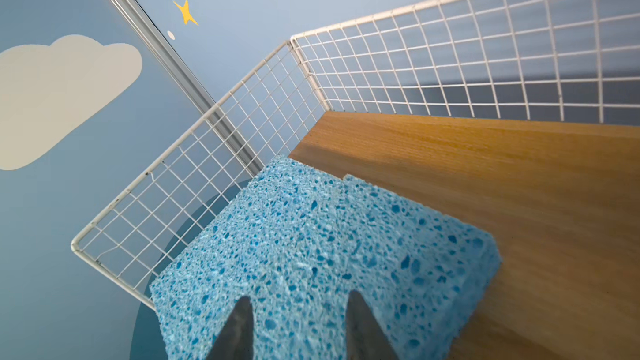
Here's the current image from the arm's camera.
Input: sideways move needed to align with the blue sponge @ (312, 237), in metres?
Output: Right: 0.011 metres.
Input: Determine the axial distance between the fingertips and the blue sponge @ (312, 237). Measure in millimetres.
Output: About 48 millimetres.
